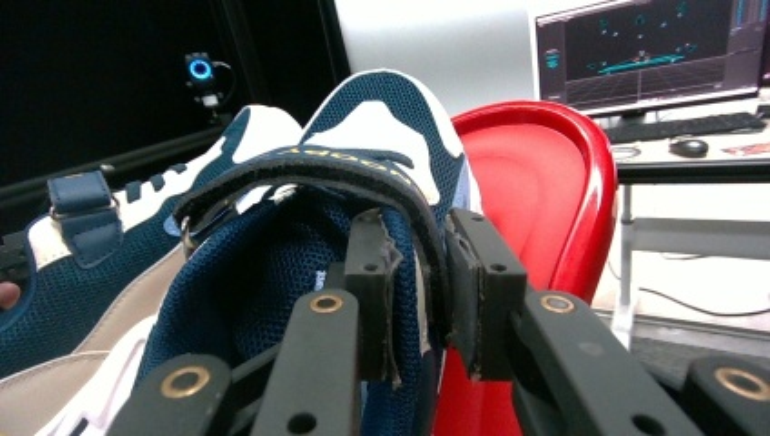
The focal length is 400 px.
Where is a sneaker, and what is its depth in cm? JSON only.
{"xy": [106, 233], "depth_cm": 17.6}
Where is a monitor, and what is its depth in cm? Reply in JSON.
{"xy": [638, 57], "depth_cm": 125.2}
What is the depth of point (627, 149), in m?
1.126
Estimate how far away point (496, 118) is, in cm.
24.1
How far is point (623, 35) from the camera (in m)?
1.238
